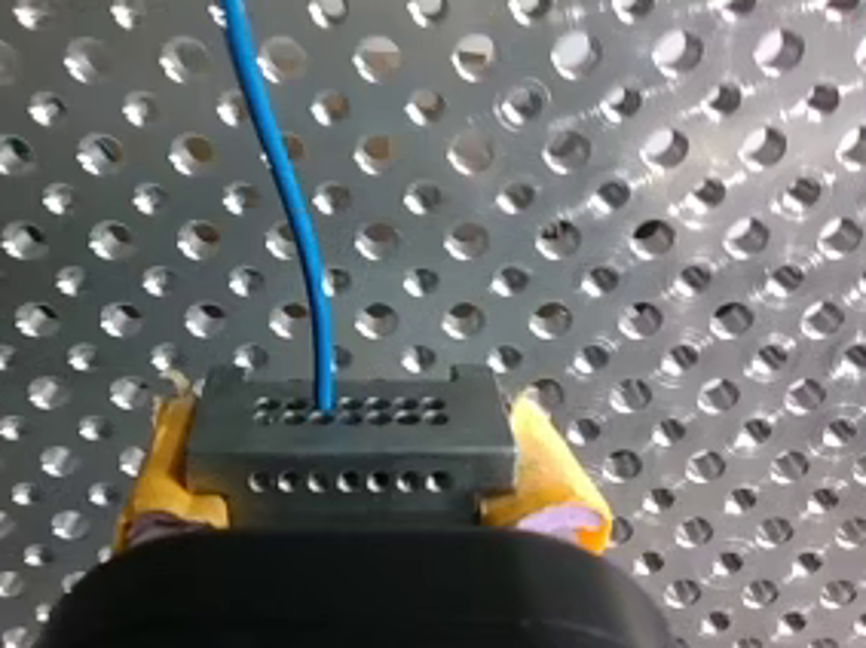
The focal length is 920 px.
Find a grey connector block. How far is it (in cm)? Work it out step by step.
Location: (396, 460)
Edge pixels: (188, 447), (515, 447)
Apparent size = 515 − 188 = 327 px
Real size ≈ 4.1 cm
Depth = focal length × real size / apparent size = 920 × 4.1 / 327 = 11.5 cm
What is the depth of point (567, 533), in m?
0.11
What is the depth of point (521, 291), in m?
0.21
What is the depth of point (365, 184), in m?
0.20
